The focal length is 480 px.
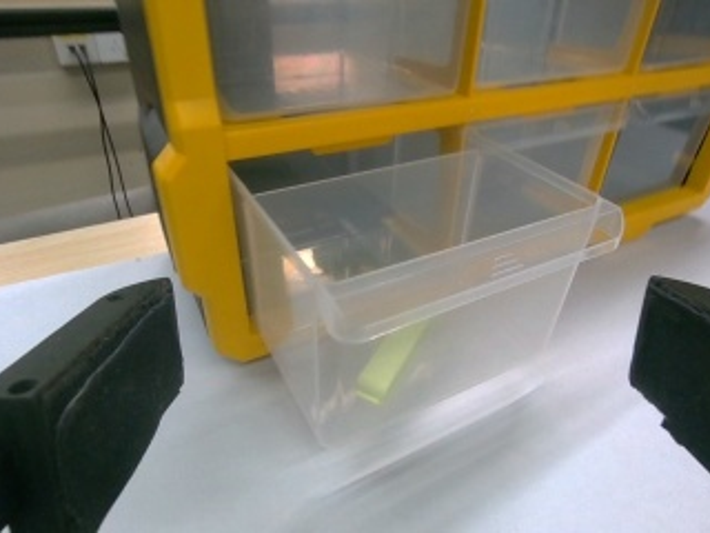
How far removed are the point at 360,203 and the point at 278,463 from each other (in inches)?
4.48

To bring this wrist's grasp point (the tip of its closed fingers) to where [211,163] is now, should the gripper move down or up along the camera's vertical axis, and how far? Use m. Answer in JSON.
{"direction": "up", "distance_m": 0.046}

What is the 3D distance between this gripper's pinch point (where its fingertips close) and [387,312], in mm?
23

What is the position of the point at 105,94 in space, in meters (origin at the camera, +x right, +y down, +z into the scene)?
(-0.625, -0.431, 1.199)

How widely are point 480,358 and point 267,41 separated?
147 millimetres

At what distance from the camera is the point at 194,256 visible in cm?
19.3

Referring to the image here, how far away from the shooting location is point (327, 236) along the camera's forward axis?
209 mm

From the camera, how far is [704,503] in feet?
0.620

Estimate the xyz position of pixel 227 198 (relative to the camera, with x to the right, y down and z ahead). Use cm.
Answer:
(-4.9, -2.6, 18.6)

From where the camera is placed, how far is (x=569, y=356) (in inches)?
10.01

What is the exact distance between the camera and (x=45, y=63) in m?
1.115

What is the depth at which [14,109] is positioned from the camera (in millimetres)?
1132

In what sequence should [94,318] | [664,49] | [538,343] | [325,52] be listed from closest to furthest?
[94,318] → [325,52] → [538,343] → [664,49]

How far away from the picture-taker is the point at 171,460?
0.647 feet

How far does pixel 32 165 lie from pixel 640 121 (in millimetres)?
1355

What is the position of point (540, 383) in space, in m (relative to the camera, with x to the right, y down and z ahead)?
(0.092, 0.058, 0.238)

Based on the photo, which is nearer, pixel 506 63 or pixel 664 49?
pixel 506 63

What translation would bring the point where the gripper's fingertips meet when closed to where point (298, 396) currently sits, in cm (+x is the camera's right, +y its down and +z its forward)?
(-3.2, 4.3, 7.3)

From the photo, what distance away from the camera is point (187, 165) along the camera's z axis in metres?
0.174

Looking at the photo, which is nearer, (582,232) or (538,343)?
(582,232)

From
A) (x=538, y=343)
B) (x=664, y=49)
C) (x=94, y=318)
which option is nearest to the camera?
(x=94, y=318)

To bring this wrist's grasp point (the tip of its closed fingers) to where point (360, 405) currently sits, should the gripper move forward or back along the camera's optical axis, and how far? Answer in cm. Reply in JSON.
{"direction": "forward", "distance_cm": 5.8}

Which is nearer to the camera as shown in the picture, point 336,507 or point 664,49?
point 336,507

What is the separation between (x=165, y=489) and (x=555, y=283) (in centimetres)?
17.3

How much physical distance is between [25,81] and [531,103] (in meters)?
1.268

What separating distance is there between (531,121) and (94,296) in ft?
0.878

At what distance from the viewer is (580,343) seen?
0.263 metres
